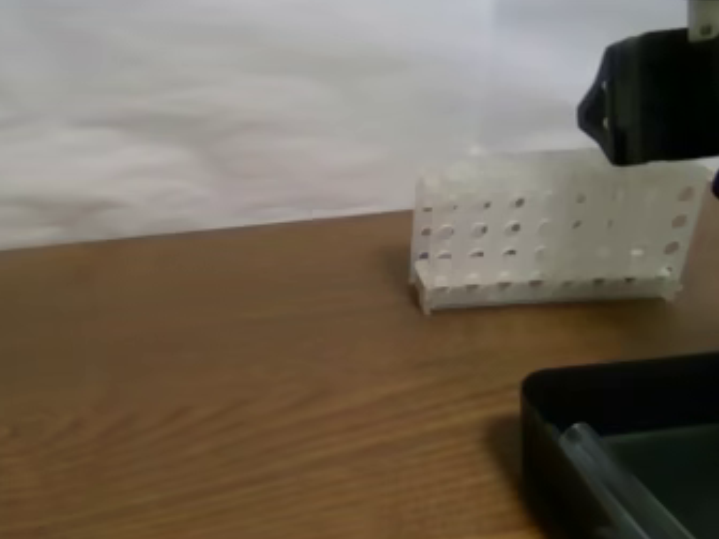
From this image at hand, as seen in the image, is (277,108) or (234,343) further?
(277,108)

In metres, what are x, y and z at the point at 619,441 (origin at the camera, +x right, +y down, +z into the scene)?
(0.132, 0.090, 0.386)

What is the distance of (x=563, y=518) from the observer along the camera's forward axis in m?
0.32

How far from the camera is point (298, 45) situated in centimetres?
58.3

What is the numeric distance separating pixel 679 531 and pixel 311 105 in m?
0.42

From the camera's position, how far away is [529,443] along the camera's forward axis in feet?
1.14

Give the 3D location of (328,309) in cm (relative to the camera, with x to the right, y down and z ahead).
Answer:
(-2.4, 2.9, 50.8)

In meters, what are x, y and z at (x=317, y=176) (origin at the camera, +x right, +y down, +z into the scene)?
(-0.040, -0.084, 0.640)

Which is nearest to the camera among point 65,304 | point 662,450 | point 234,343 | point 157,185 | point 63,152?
point 662,450

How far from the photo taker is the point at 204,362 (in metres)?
0.44

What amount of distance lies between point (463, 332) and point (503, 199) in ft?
0.30

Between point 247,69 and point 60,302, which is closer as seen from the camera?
point 60,302

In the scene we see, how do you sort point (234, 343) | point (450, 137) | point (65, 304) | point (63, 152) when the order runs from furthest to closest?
point (450, 137) → point (63, 152) → point (65, 304) → point (234, 343)

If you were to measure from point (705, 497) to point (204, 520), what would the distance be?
236 millimetres

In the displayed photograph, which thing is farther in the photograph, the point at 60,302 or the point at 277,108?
the point at 277,108

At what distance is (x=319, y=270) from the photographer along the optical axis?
1.845 ft

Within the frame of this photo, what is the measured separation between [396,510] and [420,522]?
1.3 cm

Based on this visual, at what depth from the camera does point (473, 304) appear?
51.4 cm

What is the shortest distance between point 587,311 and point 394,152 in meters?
0.23

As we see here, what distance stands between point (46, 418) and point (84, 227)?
26.1 cm

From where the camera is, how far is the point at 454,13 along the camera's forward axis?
60.9cm

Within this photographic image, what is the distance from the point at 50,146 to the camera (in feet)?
1.84

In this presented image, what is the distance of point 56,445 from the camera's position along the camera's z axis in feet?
1.18
